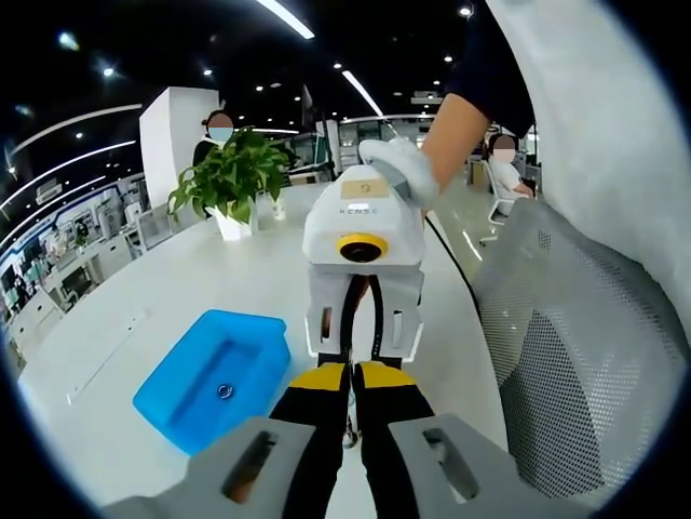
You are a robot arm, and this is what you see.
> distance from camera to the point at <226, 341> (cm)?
25.7
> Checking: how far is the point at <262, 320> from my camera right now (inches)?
9.0
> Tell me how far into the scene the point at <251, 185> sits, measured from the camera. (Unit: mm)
574
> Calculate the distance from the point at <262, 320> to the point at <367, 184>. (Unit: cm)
18.4
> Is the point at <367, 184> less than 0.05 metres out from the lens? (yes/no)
no
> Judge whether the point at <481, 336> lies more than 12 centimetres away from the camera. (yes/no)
yes
